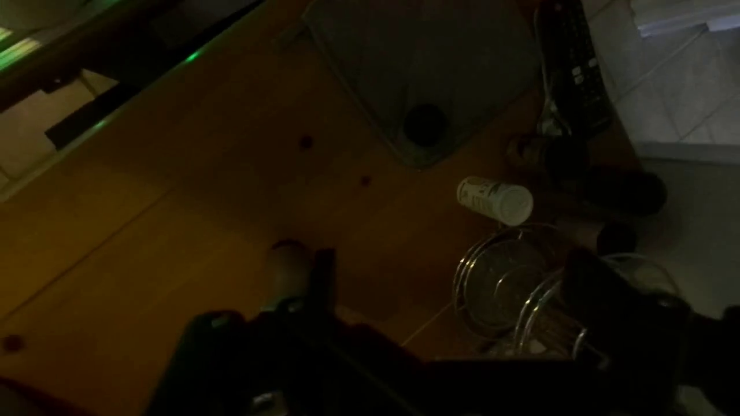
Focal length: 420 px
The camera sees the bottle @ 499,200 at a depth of 16.7 inches.
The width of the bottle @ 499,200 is 1.5 inches.
